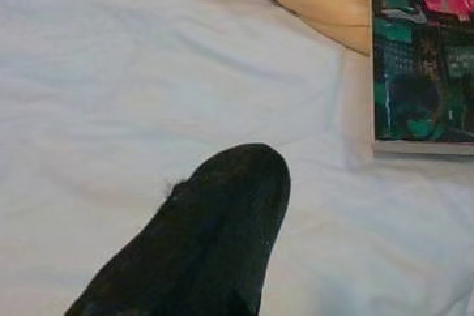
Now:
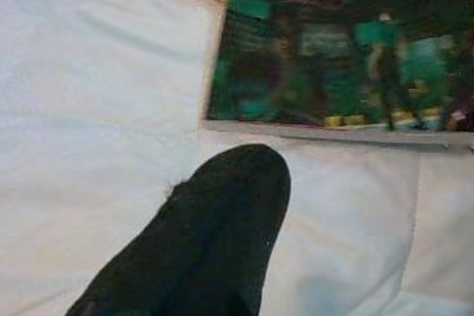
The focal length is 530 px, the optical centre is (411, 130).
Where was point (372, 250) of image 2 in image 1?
[441, 273]
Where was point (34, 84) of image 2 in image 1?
[132, 95]
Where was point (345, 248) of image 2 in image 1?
[414, 270]
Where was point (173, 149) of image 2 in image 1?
hidden
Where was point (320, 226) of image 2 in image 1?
[391, 247]
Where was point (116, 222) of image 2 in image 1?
hidden
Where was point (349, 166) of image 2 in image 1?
[421, 189]
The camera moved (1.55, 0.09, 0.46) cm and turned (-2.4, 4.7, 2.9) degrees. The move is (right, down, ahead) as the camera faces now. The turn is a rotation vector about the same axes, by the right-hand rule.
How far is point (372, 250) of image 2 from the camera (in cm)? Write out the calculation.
In image 1: (441, 273)
Lens distortion: small
Corrected for the turn = (441, 273) rotated by (2.4, -4.7, -2.9) degrees = (404, 249)
Parallax in x = 404 - 372 = 32 px
Pixels from centre = 404 - 411 = -7 px
Depth = (focal length * move right - pixels from centre * move ahead) / parallax = (530 * 1.55 - (-7) * 0.46) / 32 = (821.5 - (-3.22)) / 32 = 824.72 / 32 = 25.8 cm
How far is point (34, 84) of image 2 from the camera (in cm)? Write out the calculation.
In image 1: (132, 95)
Lens distortion: too large to triangulate
Depth by eye: about 26.0 cm
